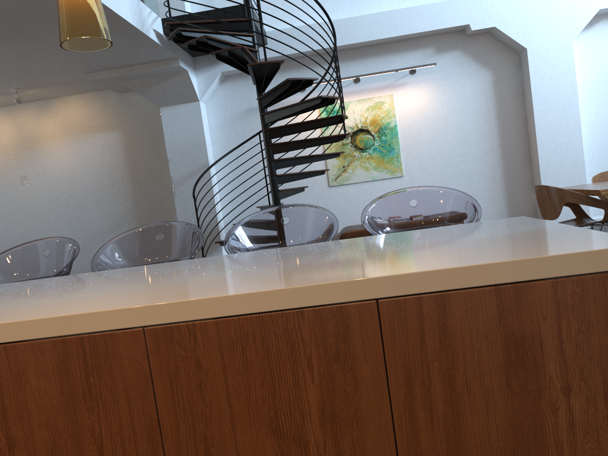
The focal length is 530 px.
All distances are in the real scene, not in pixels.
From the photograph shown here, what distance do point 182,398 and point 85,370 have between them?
9.8 inches

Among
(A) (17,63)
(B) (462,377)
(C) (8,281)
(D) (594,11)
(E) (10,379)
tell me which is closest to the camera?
(B) (462,377)

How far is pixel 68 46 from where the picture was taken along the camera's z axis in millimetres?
1609

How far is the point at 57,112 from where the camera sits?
8.11 m

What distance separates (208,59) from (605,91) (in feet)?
18.5

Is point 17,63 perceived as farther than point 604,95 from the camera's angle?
No

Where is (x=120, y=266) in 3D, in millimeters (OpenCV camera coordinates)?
(-896, 187, 2569)

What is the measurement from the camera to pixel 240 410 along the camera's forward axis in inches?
49.6

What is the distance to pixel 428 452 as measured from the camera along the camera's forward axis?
1229mm

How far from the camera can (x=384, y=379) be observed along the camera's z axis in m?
1.22

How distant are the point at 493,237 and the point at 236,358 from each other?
85 cm

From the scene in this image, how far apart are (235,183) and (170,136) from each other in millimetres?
1158

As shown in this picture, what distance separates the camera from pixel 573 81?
7.14 metres

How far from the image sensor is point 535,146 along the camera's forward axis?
7.31 metres

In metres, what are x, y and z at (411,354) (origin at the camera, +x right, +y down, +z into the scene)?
(0.25, 0.29, 1.21)

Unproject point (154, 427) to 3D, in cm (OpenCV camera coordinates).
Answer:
(-36, 49, 128)

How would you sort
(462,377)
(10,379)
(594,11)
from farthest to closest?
1. (594,11)
2. (10,379)
3. (462,377)

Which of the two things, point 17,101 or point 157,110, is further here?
point 157,110

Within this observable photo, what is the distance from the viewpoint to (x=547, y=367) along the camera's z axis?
3.90 ft

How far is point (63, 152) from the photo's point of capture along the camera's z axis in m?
8.16

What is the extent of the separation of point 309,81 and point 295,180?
144 centimetres

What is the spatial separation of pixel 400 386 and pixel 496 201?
698cm

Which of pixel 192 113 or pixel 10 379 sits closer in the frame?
pixel 10 379
